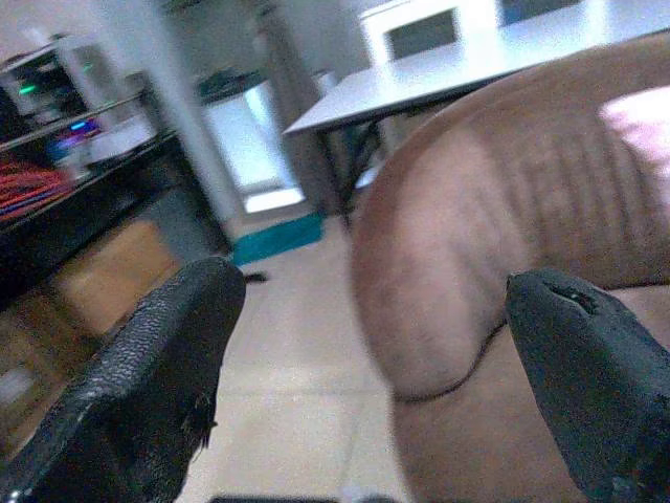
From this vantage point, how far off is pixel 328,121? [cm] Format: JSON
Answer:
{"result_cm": 93.6}
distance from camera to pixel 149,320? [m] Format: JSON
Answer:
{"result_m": 0.067}
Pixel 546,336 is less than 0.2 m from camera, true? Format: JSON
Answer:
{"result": true}
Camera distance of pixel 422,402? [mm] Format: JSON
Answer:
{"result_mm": 650}
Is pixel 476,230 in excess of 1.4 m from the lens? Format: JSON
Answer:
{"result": false}
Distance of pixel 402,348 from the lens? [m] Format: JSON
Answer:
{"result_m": 0.591}
